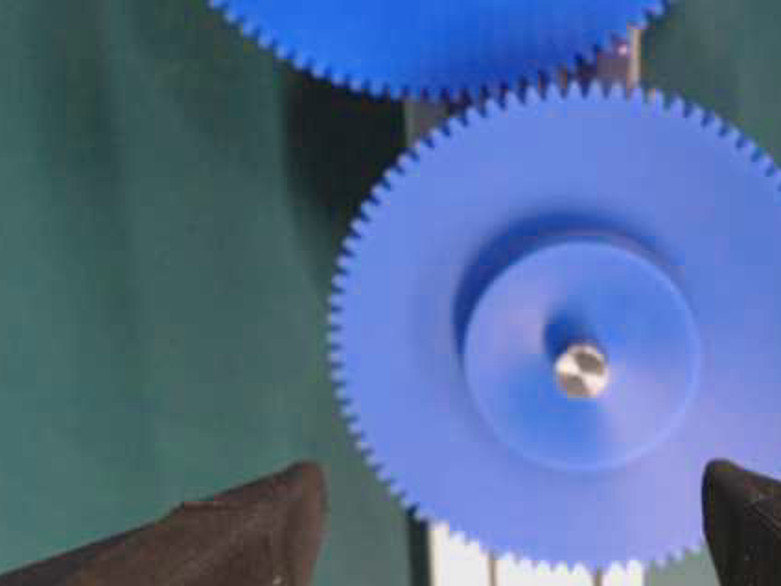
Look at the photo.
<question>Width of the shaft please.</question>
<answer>about 13 mm</answer>
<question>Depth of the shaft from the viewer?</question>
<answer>about 267 mm</answer>
